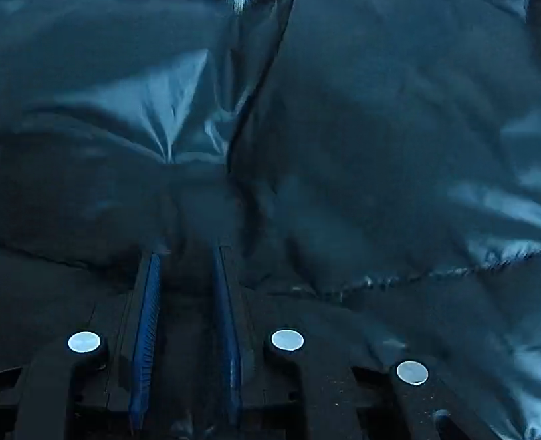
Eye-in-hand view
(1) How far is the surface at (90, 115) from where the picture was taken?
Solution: 13.4 centimeters
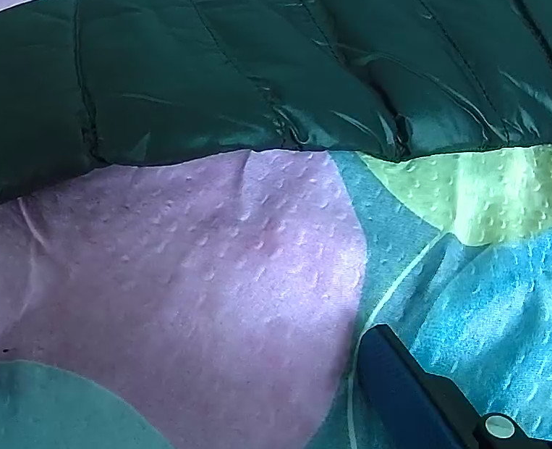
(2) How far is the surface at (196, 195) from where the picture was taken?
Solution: 13.0 centimeters
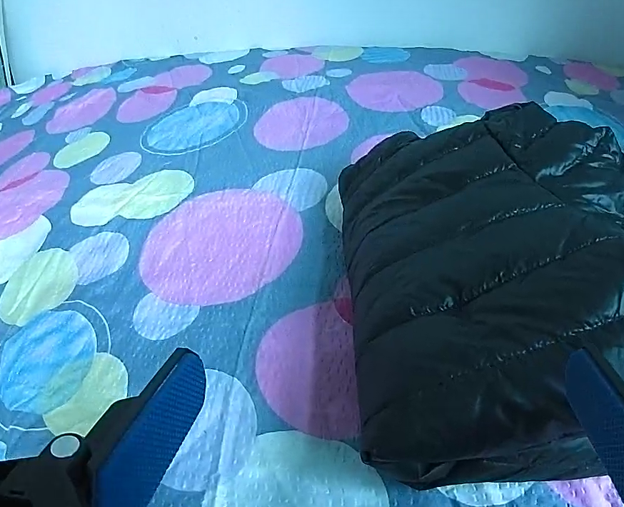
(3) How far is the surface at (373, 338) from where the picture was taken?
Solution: 22.9 centimeters
